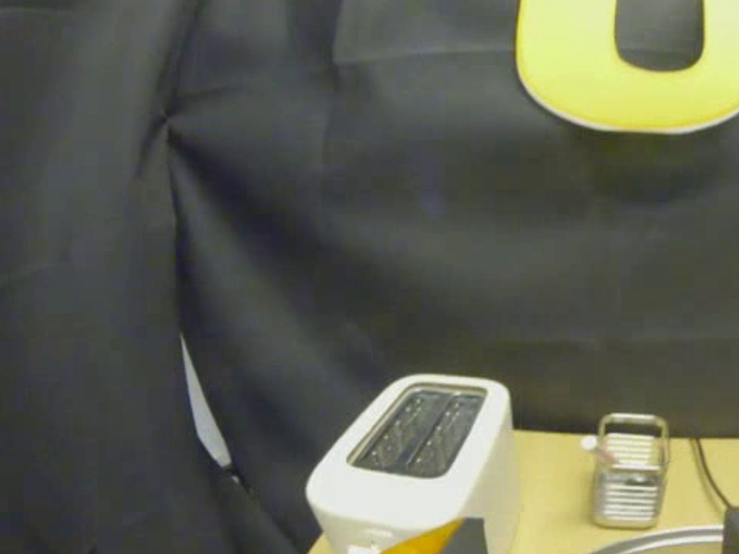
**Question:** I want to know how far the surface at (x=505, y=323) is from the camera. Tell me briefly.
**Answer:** The range from the camera to the surface at (x=505, y=323) is 61.2 centimetres.

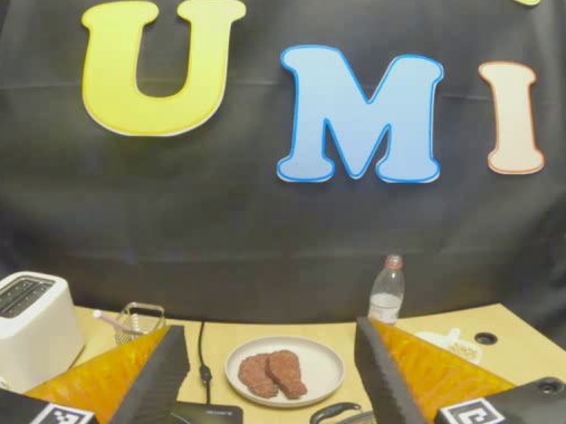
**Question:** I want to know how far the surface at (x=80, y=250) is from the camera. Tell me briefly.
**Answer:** The range from the camera to the surface at (x=80, y=250) is 68.9 centimetres.

